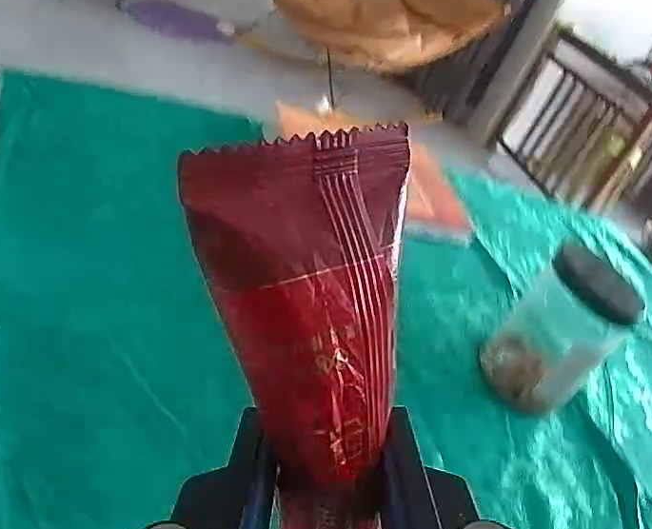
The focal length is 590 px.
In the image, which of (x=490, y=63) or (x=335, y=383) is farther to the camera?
(x=490, y=63)

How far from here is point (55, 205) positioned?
0.39 meters

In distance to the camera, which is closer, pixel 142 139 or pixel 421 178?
pixel 142 139

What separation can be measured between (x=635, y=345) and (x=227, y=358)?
0.50 metres

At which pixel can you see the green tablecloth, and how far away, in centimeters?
(86, 384), 29.4 centimeters

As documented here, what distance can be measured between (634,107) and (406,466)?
2509mm

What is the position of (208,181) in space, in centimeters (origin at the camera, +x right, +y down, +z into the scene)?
(-1.7, -1.2, 8.5)

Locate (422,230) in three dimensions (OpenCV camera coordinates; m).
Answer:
(0.096, -0.034, 0.584)

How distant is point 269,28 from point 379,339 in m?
2.60

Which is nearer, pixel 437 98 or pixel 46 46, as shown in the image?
pixel 46 46

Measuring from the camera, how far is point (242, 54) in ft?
7.70

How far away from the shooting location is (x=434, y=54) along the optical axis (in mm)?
2204

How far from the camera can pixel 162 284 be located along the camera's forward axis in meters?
0.38

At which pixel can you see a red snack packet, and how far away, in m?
(305, 289), 0.089 m

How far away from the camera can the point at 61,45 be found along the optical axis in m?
1.80

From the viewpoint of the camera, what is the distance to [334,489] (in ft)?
0.33

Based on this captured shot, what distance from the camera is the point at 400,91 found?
2.81 meters

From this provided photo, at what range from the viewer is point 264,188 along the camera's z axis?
86 mm

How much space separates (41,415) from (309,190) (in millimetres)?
245
